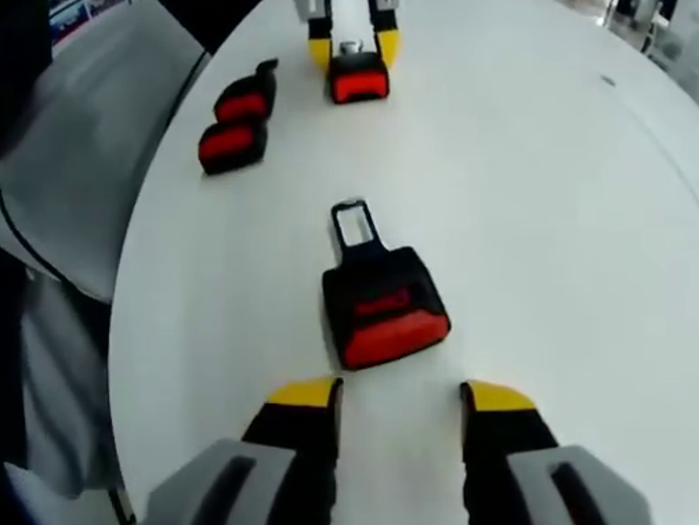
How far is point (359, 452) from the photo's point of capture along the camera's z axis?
114mm

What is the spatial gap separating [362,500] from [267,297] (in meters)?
0.116

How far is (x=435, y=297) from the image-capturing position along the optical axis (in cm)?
11.7

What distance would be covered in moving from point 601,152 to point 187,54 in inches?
22.58

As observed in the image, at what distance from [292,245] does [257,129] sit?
3.84 inches

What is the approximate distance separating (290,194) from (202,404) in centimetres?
14.0

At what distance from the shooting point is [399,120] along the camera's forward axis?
0.209m

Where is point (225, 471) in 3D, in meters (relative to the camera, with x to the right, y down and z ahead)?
(-0.032, 0.050, 0.053)

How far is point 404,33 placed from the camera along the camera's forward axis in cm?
30.8

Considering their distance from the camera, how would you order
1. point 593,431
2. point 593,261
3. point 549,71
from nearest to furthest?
point 593,431 < point 593,261 < point 549,71

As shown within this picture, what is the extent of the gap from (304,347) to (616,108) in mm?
428

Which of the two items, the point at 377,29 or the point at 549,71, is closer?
the point at 377,29

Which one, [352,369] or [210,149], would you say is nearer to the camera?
[352,369]

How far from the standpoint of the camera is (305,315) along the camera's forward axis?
0.486ft

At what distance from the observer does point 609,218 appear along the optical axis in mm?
147

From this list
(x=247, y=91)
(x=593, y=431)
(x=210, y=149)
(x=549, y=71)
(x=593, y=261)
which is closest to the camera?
(x=593, y=431)

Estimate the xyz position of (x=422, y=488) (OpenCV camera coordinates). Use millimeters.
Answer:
(29, 105, 102)

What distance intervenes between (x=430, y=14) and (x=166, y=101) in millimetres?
447

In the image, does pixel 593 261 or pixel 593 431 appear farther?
pixel 593 261

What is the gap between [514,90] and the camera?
22.3cm

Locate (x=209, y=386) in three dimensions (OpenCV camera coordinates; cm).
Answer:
(-7.8, 6.7, 13.6)

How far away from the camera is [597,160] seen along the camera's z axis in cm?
17.2

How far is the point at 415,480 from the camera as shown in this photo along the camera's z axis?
0.342 feet
